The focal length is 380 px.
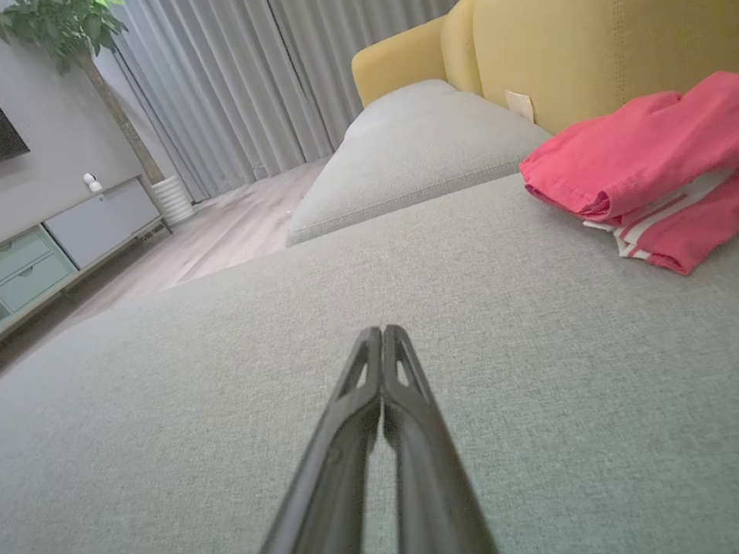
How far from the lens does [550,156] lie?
1.064 ft

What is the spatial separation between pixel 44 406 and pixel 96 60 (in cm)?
395.4

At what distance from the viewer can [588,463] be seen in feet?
0.506

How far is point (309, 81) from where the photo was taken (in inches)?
141.69

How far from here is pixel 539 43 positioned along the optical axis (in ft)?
2.475

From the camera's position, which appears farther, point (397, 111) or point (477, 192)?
point (397, 111)

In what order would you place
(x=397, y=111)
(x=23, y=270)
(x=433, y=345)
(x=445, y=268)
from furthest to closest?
(x=23, y=270) → (x=397, y=111) → (x=445, y=268) → (x=433, y=345)

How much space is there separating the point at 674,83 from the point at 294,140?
12.026ft

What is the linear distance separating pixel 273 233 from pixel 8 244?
1295 mm

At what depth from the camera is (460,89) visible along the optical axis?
1.854 meters

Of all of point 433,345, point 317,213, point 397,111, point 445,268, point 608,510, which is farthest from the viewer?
point 397,111

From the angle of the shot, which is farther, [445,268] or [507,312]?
[445,268]

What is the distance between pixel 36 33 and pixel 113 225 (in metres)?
1.441

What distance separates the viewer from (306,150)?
3875 millimetres

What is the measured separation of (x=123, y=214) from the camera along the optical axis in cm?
270.5

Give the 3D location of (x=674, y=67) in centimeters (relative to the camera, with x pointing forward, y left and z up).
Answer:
(50.5, -40.7, 28.1)

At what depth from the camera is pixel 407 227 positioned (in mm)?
408

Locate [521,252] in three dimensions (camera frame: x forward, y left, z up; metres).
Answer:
(0.286, -0.114, 0.018)

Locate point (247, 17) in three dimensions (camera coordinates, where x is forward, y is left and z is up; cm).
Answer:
(337.2, 103.2, 219.2)

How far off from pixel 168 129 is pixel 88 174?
1.146 metres

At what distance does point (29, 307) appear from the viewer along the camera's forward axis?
6.228 ft

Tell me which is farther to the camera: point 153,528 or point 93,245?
point 93,245

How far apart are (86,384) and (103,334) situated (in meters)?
0.122
